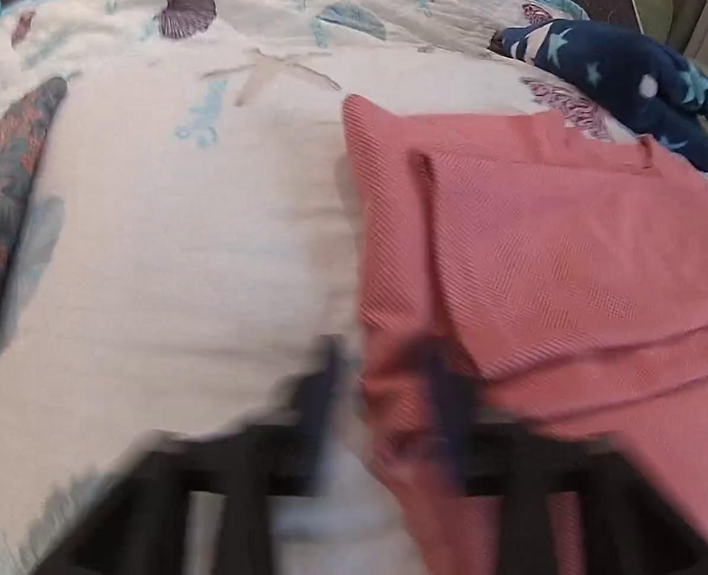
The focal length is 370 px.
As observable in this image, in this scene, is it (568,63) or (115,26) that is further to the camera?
(115,26)

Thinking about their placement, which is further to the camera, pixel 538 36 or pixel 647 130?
pixel 538 36

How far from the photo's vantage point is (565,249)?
5.19 inches

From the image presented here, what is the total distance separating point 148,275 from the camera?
0.13 metres

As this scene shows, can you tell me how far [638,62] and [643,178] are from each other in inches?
5.88

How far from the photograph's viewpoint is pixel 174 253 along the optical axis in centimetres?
13.4

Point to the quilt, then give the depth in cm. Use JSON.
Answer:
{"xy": [173, 251], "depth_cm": 13.4}

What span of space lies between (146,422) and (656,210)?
27.1 centimetres

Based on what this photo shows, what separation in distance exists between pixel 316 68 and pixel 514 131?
5.71 inches

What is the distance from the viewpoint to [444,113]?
205mm

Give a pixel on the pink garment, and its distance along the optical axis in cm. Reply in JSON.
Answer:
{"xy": [577, 262], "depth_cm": 12.9}

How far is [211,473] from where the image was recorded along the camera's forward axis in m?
0.07

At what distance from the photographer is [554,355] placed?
0.10m

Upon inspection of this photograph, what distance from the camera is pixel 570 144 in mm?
193

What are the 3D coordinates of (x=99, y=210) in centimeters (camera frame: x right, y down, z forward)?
(-12.9, -3.5, 14.8)

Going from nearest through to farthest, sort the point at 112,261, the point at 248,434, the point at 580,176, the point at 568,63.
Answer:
the point at 248,434 → the point at 112,261 → the point at 580,176 → the point at 568,63

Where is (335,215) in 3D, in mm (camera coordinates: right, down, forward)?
(-8, -30, 149)

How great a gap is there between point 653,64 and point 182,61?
0.43 m

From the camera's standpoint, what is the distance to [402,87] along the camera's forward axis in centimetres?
22.1
